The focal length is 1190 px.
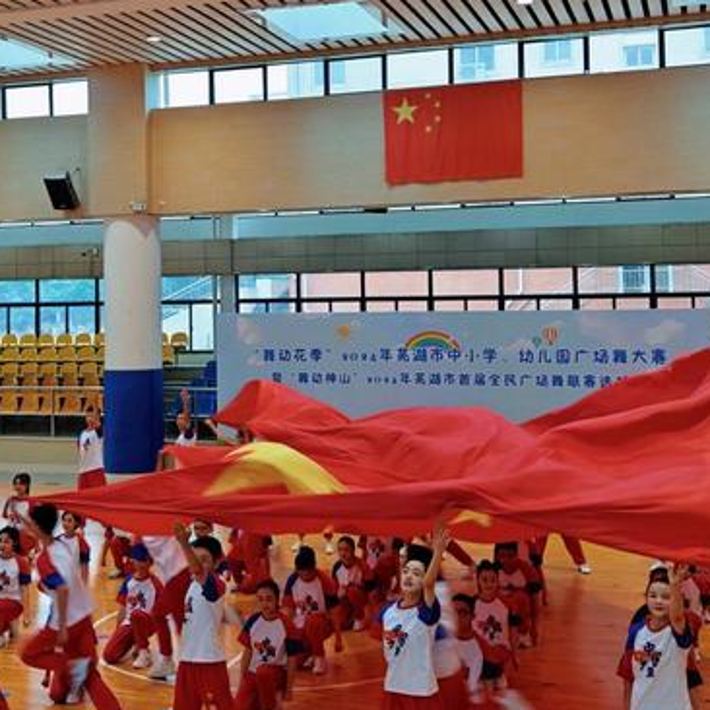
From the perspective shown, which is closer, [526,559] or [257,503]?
[257,503]

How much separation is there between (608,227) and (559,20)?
216 inches

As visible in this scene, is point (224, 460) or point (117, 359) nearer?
point (224, 460)

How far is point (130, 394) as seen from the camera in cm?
1954

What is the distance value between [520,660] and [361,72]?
38.6 feet

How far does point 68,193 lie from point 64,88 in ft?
9.53

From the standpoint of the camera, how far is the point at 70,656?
885cm

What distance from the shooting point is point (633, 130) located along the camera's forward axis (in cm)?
1771

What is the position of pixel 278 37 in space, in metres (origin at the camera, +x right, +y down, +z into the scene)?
(-1.16, -4.84, 17.76)

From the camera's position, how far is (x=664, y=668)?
6.76 metres

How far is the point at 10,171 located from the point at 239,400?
1032 cm

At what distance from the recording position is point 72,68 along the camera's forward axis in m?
19.7

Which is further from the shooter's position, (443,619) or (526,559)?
(526,559)

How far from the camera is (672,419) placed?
375 inches

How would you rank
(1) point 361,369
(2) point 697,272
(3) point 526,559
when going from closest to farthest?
(3) point 526,559 < (1) point 361,369 < (2) point 697,272

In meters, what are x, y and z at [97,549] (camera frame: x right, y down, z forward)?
(-3.28, 2.48, 15.13)

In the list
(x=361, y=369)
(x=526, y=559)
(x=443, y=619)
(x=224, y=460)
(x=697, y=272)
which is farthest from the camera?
(x=697, y=272)

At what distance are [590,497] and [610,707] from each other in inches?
101

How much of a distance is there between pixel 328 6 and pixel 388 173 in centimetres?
297

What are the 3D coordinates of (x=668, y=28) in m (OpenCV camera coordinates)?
(4.72, -4.94, 18.04)

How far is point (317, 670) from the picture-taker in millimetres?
10191

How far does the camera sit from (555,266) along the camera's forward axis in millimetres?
22328

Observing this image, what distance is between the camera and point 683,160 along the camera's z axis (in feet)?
57.7
